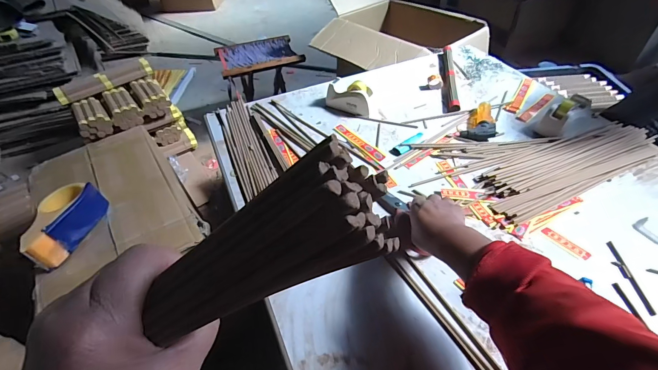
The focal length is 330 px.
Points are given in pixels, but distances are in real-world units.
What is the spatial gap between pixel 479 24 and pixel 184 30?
1.871m

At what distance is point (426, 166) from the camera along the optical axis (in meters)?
0.633

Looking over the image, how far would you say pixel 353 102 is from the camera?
749mm

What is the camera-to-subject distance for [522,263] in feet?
1.018

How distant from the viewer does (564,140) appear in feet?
2.118

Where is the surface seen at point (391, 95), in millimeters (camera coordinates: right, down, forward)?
(154, -221, 823)

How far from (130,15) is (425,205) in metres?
2.629

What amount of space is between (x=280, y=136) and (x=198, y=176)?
0.643 meters

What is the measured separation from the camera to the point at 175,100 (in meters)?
1.611

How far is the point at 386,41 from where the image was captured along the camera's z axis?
1040 millimetres

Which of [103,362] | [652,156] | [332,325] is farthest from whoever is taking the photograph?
[652,156]

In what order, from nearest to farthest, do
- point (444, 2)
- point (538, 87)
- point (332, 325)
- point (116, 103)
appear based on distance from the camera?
point (332, 325) < point (538, 87) < point (116, 103) < point (444, 2)

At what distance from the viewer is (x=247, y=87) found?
4.563 feet

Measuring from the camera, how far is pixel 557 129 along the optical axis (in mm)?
651

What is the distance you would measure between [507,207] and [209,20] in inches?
95.06

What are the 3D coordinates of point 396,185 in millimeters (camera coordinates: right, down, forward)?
(123, 0, 606)

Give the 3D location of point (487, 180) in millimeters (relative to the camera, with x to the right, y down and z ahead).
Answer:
(280, -8, 589)

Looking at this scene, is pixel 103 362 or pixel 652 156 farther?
pixel 652 156

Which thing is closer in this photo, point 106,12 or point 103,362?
point 103,362

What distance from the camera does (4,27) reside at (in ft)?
3.817

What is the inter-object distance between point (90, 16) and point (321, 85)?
4.233ft

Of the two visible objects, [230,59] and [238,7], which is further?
[238,7]

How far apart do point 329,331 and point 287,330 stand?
0.054 metres
